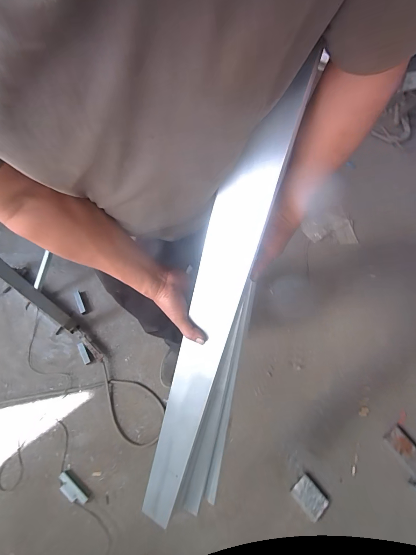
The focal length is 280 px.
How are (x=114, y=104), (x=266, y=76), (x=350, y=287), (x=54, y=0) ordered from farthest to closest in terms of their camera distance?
(x=350, y=287)
(x=266, y=76)
(x=114, y=104)
(x=54, y=0)

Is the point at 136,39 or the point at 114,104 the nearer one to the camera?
the point at 136,39

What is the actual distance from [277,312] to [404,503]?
884mm

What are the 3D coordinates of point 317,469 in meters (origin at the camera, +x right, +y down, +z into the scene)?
(0.442, 0.769, 1.112)

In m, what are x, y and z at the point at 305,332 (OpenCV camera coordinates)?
(0.486, 0.274, 1.386)

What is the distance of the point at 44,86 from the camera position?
174 millimetres

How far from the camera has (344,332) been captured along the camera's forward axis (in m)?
1.44

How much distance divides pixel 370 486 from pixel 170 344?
98.9cm

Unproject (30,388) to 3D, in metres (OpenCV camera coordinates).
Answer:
(-0.781, 0.489, 1.218)

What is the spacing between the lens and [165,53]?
18.1 cm

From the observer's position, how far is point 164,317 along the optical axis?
88.4 centimetres

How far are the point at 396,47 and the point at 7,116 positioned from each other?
30.2 centimetres

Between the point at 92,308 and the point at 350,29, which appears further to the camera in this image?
the point at 92,308

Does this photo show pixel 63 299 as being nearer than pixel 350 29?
No

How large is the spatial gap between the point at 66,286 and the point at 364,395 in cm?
155.6

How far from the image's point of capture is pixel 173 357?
123.4 centimetres

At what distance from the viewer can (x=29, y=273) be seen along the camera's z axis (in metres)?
1.50

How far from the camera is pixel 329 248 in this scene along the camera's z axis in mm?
1641

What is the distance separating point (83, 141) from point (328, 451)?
1.38 meters

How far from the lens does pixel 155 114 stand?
0.22 meters

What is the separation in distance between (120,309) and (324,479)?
1.13 m

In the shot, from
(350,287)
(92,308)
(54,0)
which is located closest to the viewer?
(54,0)

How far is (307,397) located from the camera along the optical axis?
1231 mm
